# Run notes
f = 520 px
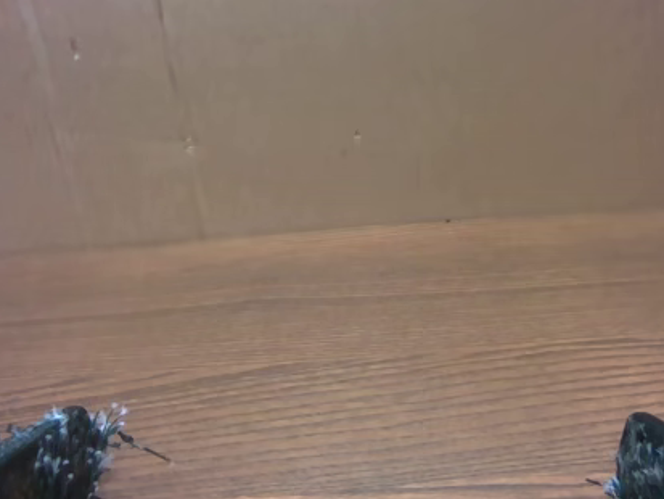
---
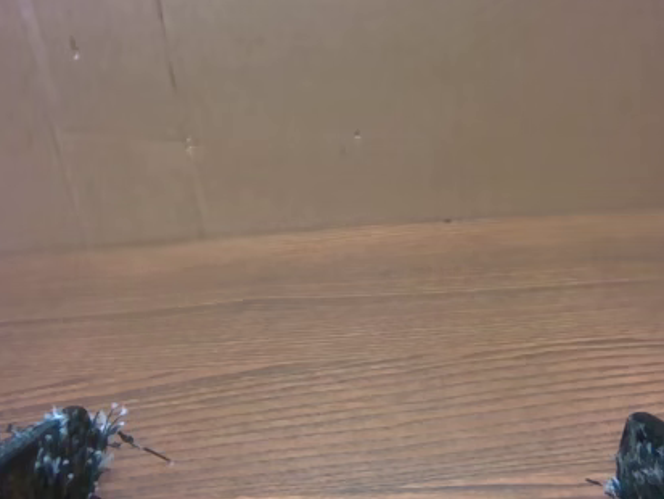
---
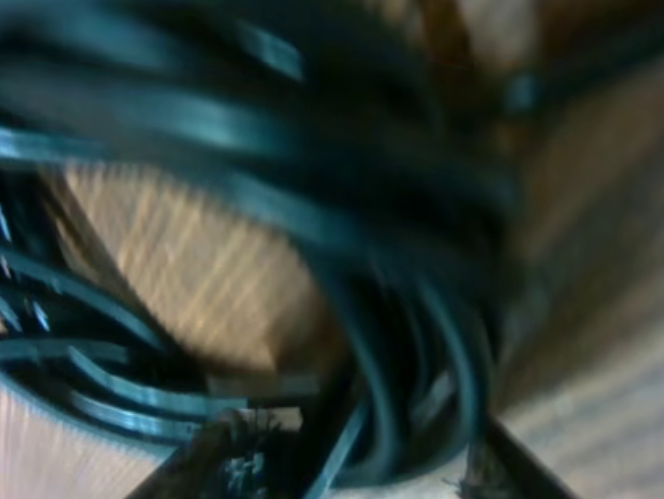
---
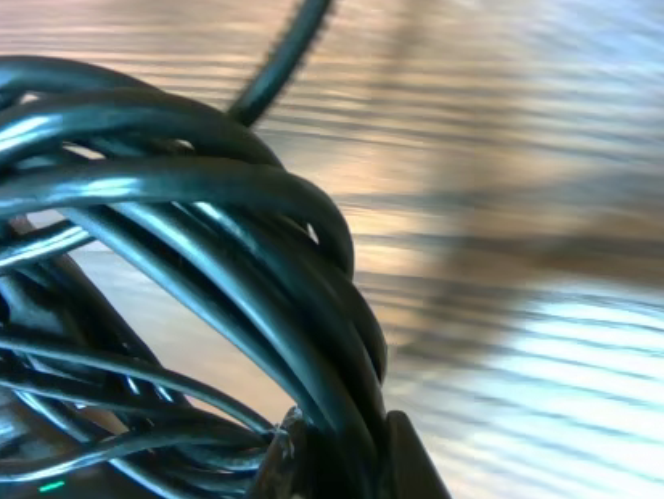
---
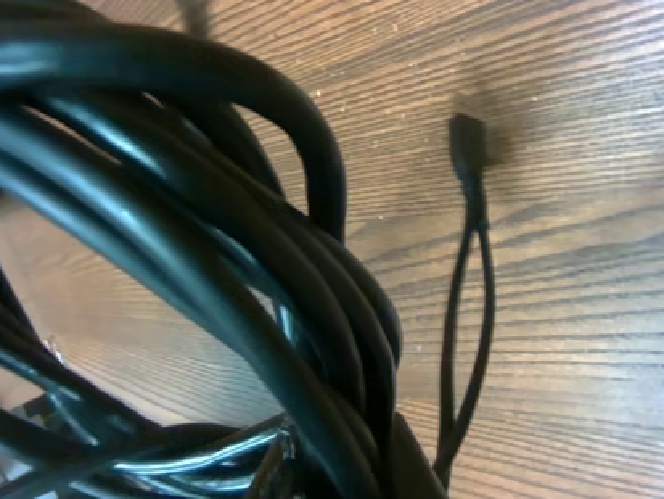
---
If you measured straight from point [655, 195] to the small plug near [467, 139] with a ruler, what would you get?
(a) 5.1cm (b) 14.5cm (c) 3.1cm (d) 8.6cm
d
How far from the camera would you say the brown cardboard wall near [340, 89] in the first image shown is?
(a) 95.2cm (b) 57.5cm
b
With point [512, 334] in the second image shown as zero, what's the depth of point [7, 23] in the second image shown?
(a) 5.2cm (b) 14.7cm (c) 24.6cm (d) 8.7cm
b
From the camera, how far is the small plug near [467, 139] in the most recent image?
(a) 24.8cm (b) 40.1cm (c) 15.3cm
a
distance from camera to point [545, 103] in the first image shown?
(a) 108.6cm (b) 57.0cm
b
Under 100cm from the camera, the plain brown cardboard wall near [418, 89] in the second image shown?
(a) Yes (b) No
a
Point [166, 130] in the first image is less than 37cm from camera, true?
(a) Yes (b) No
b
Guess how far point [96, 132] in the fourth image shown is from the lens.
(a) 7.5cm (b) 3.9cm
a
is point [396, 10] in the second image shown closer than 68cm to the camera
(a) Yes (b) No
a
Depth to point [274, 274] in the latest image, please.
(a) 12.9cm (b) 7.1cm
b
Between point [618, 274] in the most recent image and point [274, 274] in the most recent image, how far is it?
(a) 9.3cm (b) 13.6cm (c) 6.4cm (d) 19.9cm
d
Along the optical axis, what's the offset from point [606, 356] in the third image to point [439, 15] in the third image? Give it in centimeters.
-2.2cm
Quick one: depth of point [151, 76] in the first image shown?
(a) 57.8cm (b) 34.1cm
a
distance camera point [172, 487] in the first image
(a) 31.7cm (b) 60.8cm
a
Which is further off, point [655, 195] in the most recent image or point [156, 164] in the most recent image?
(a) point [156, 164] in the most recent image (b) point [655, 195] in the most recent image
b
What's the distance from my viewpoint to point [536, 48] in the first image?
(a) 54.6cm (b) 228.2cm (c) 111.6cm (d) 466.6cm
a
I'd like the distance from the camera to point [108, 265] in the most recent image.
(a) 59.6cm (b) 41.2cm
a
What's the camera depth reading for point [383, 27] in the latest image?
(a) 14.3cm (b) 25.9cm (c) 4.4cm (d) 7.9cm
b
